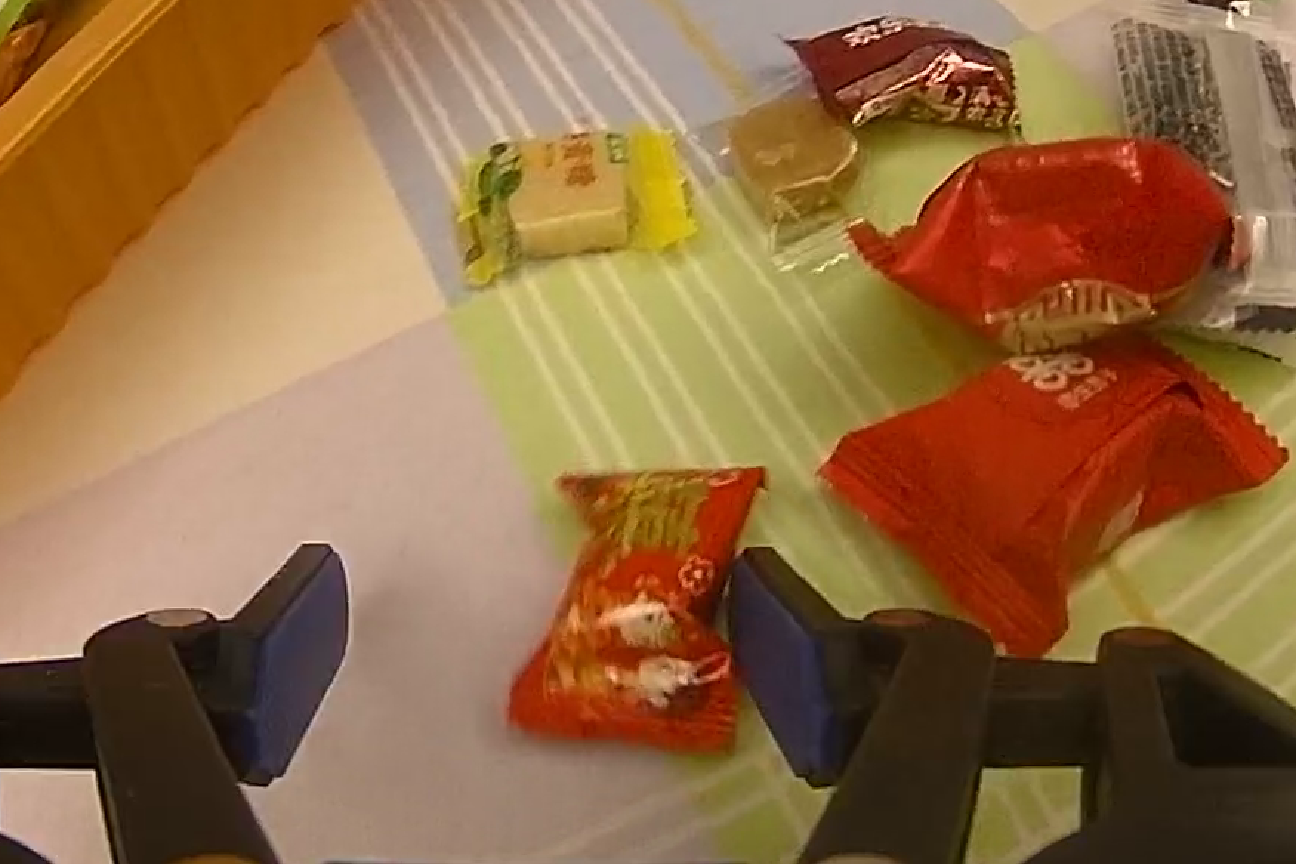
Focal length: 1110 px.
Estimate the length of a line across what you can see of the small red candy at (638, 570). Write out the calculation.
Physical span ≈ 4.2 cm
Edge pixels: (619, 743), (649, 471)
Span in pixels = √((649 − 619)² + (743 − 471)²) = 274 px
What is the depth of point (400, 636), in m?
0.174
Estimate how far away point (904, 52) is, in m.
0.215
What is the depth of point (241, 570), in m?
0.185
